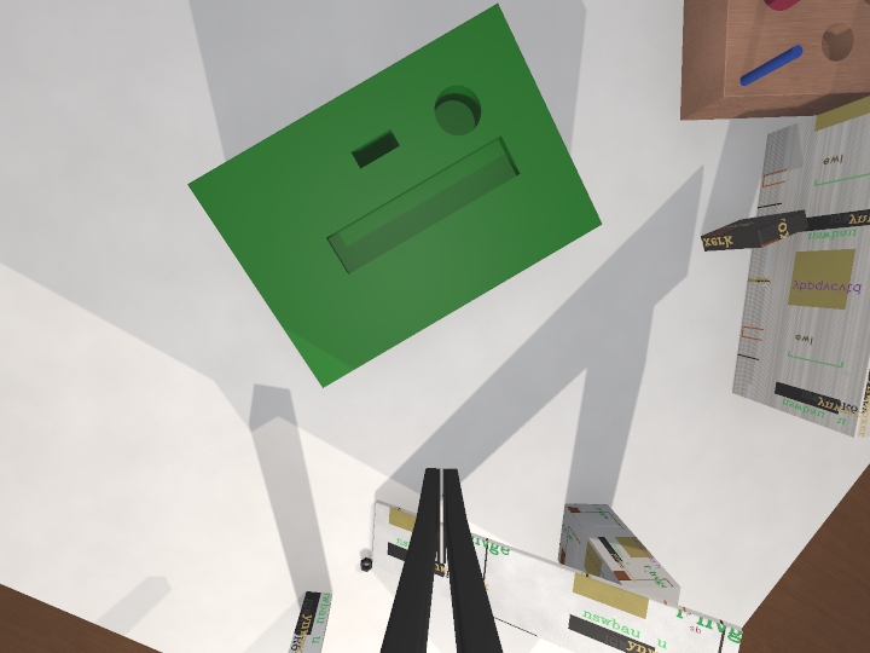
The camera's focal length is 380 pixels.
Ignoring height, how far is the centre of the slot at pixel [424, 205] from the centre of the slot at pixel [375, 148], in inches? 1.7 inches
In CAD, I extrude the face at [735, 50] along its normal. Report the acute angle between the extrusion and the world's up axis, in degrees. 0 deg
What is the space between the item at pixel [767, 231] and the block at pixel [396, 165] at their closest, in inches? 4.8 inches
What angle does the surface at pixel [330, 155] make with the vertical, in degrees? 90 deg
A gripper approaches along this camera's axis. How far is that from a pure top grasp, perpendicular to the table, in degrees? 10 deg
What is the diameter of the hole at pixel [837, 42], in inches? 1.0 inches
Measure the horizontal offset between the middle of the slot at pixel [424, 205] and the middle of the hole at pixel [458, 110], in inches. 2.4 inches
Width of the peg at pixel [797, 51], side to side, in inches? 0.3 inches
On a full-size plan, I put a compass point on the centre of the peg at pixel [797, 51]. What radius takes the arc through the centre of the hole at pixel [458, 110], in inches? 8.3 inches
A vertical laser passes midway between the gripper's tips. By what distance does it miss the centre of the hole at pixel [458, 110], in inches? 7.0 inches
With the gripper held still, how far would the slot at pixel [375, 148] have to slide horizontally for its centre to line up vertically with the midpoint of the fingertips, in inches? 6.1 inches
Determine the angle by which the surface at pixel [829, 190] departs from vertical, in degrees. 0 deg
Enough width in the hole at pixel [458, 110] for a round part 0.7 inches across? Yes
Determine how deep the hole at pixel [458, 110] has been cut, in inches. 0.8 inches
